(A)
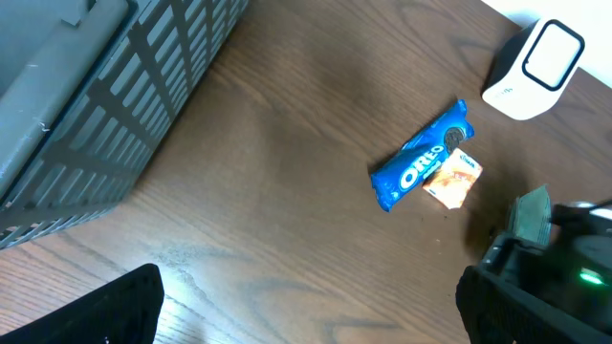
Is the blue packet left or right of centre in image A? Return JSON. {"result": "right"}
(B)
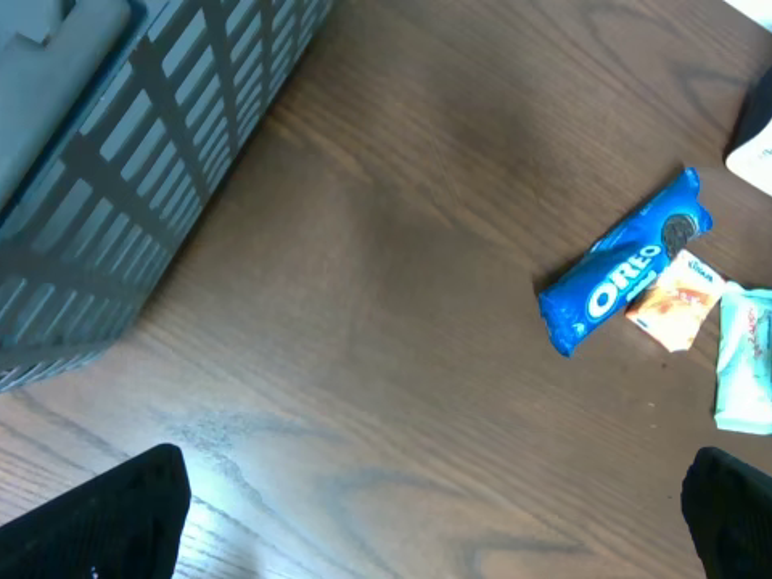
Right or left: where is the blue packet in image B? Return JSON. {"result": "right"}
